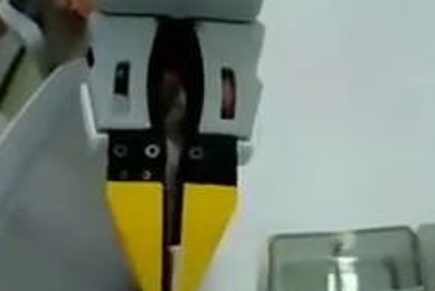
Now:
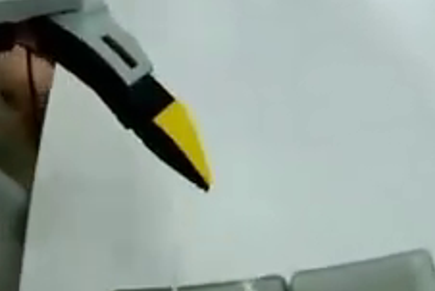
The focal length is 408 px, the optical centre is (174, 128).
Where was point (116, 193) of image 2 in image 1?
[264, 157]
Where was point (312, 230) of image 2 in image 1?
[428, 195]
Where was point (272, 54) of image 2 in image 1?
[392, 40]
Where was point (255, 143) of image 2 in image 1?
[381, 118]
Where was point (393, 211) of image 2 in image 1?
out of view
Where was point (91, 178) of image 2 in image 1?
hidden
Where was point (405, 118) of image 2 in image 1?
out of view
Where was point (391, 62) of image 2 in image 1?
out of view
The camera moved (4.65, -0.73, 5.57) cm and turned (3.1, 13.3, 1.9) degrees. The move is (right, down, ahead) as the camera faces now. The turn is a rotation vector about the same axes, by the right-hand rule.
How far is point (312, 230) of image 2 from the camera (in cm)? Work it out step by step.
Same point in image 1: (428, 195)
Lens distortion: too large to triangulate
Depth by eye ≈ 30.8 cm
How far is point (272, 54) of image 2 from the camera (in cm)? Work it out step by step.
Same point in image 1: (392, 40)
Lens distortion: too large to triangulate
Depth by eye ≈ 46.3 cm
